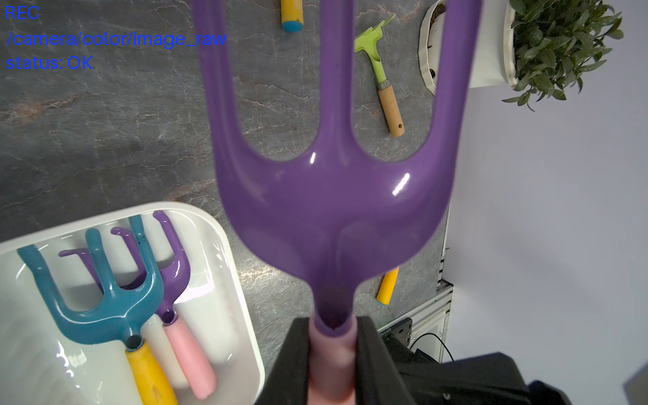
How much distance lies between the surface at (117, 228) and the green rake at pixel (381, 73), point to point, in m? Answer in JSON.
{"value_m": 0.380}

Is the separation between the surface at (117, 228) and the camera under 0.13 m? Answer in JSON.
{"value": false}

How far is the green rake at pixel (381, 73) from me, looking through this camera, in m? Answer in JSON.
{"value_m": 0.361}

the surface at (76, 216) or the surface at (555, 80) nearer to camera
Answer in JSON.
{"value": "surface at (76, 216)"}

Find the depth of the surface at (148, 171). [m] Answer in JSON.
{"value_m": 0.224}

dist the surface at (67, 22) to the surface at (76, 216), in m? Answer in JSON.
{"value_m": 0.143}

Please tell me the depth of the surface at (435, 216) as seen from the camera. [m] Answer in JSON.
{"value_m": 0.082}

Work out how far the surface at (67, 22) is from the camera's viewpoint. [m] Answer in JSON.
{"value_m": 0.179}

